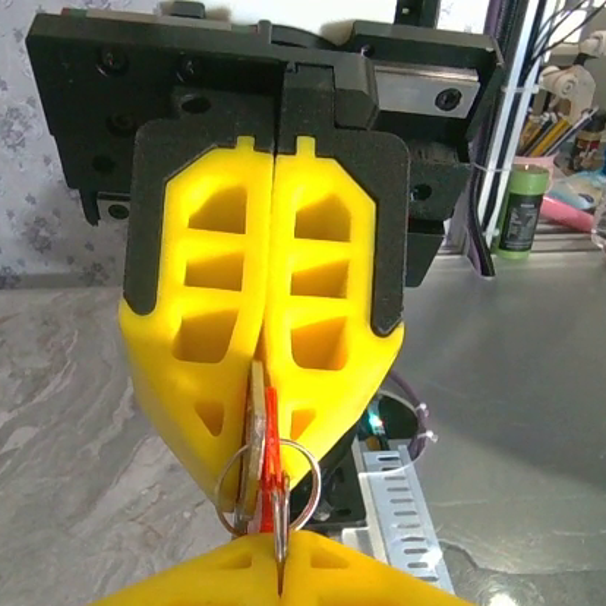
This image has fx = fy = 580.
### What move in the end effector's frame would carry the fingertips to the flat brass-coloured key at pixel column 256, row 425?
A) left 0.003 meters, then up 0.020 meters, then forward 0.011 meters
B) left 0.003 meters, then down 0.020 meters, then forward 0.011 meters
A) left 0.003 meters, then up 0.020 meters, then forward 0.011 meters

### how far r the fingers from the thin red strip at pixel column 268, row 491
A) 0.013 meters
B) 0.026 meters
A) 0.013 meters

